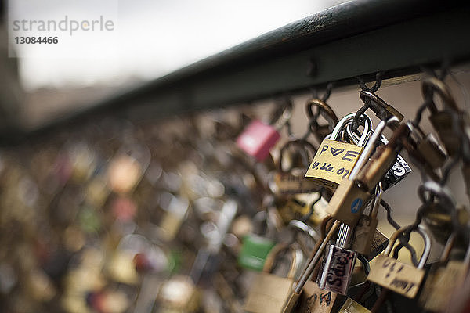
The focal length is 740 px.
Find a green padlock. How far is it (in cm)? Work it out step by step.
Location: (257, 243)
Edges: (249, 268), (267, 212)
Apparent size = √((267 − 249)² + (268 − 212)²) = 59 px
Real size ≈ 5.1 cm
Distance from the camera = focal length × real size / apparent size = 740 × 5.1 / 59 = 64.0 cm
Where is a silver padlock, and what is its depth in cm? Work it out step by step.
Location: (339, 263)
Edges: (333, 291), (346, 224)
Apparent size = √((346 − 333)² + (291 − 224)²) = 68 px
Real size ≈ 4.6 cm
Distance from the camera = focal length × real size / apparent size = 740 × 4.6 / 68 = 50.1 cm
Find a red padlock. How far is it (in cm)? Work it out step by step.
Location: (264, 134)
Edges: (246, 152), (291, 106)
Apparent size = √((291 − 246)² + (152 − 106)²) = 64 px
Real size ≈ 5.6 cm
Distance from the camera = focal length × real size / apparent size = 740 × 5.6 / 64 = 64.8 cm
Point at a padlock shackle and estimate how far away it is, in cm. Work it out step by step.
Location: (315, 257)
Edges: (295, 293), (338, 221)
Apparent size = √((338 − 295)² + (293 − 221)²) = 84 px
Real size ≈ 5.9 cm
Distance from the camera = focal length × real size / apparent size = 740 × 5.9 / 84 = 52.0 cm
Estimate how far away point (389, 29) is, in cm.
51.8
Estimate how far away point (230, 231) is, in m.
0.744
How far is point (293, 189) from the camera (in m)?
0.587
